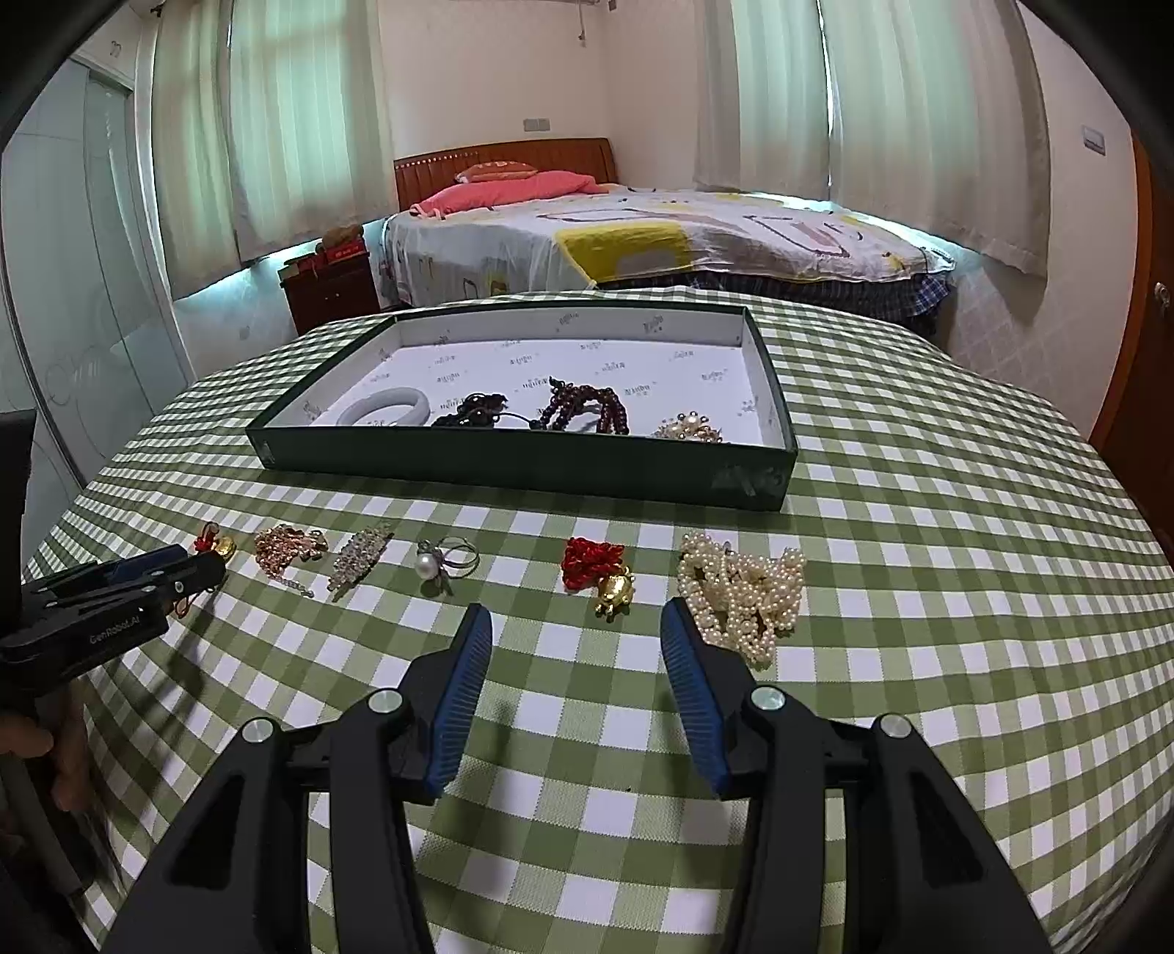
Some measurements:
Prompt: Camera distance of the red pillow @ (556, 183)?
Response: Close to 1845 mm.

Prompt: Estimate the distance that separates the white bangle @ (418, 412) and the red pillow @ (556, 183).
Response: I'd say 2202 mm.

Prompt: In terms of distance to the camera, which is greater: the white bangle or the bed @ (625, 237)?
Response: The bed, by depth.

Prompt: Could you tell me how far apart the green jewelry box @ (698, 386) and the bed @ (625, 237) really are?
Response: Just about 409 mm.

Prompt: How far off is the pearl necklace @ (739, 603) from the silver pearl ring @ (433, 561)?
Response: Roughly 118 mm in a straight line.

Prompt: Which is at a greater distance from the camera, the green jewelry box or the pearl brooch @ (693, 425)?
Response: My answer is the green jewelry box.

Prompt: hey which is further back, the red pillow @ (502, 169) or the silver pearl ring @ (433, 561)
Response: The red pillow is farther.

